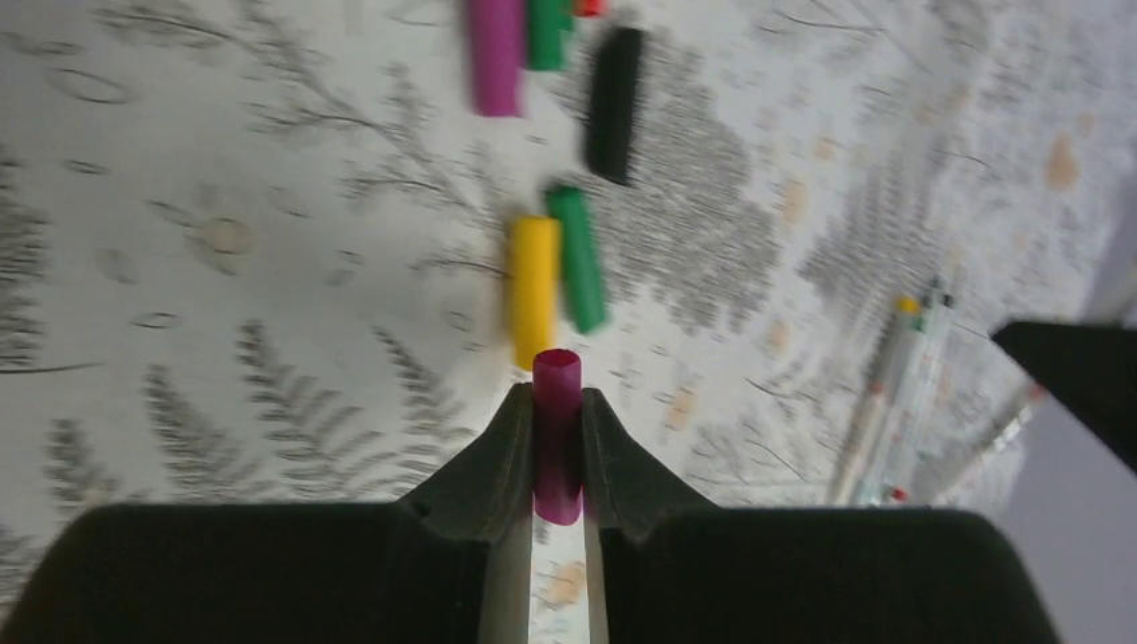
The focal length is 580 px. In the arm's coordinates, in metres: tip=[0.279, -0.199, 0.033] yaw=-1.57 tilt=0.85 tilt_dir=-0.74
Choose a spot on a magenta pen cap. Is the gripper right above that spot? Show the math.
Magenta pen cap: at (558, 438)
Where the gripper would land: (507, 371)
Offset right in the image ≈ -0.016 m, after correcting for the viewing angle (in raw pixels, the point is right of the landing spot)
Offset up in the image ≈ 0.002 m
Image right, in the arm's axes = (cos(yaw), sin(yaw)) = (cos(-1.57), sin(-1.57)) = (0.001, -1.000)
Image up, in the arm's axes = (-sin(yaw), cos(yaw)) = (1.000, 0.001)
Move = offset right × image right + offset up × image up = -0.016 × (0.001, -1.000) + 0.002 × (1.000, 0.001) = (0.002, 0.016) m
Goal = tip + move = (0.279, -0.199) + (0.002, 0.016) = (0.281, -0.183) m
Distance to move = √(0.002² + 0.016²) = 0.016 m
Lined up (within 0.02 m)? 0.016 < 0.02, so yes
